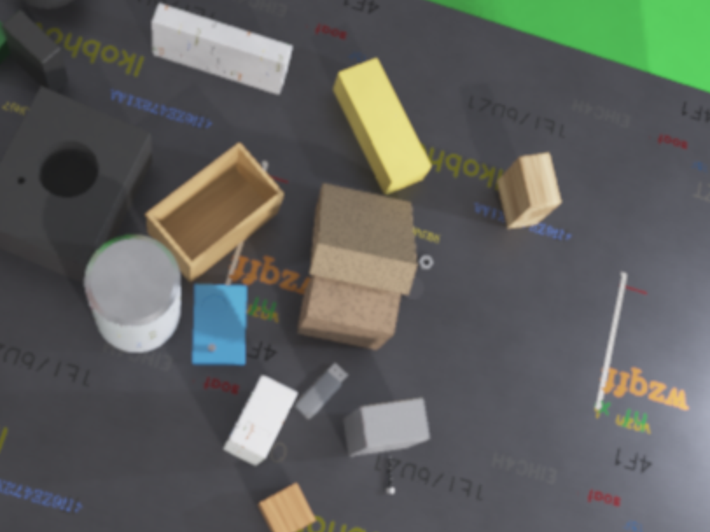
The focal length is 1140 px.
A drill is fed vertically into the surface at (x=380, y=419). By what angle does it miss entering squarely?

About 0°.

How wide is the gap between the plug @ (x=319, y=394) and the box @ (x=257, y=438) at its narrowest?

About 0.6 centimeters.

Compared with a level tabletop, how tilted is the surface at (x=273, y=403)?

About 0°.

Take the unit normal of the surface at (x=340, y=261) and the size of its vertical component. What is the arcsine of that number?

About 48°.

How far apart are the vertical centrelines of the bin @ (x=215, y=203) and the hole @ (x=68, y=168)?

About 11.4 centimeters.

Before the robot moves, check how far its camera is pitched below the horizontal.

About 74°.

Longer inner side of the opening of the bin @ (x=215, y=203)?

About 8.8 centimeters.

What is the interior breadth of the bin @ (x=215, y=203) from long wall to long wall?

About 4.9 centimeters.

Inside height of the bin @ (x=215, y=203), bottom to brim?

About 5.4 centimeters.

